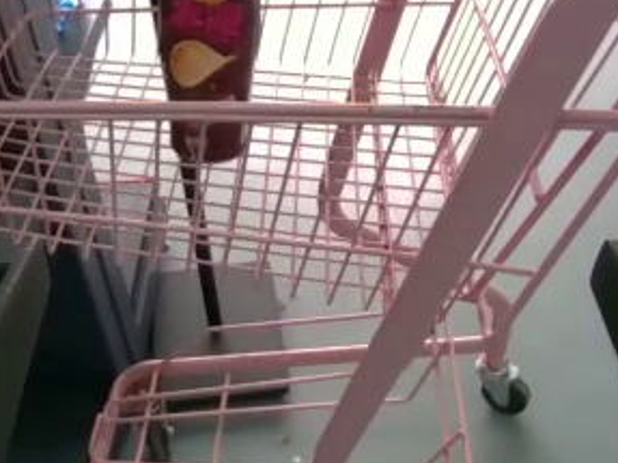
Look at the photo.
far object the cart near x=492, y=203 vs the can near x=203, y=20 ... the can
depth reading for the surface at x=550, y=410 ... 1.17 m
further back: the surface at x=190, y=39 or the surface at x=59, y=341 ... the surface at x=59, y=341
which nearer the surface at x=171, y=345 or the surface at x=123, y=360 ... the surface at x=123, y=360
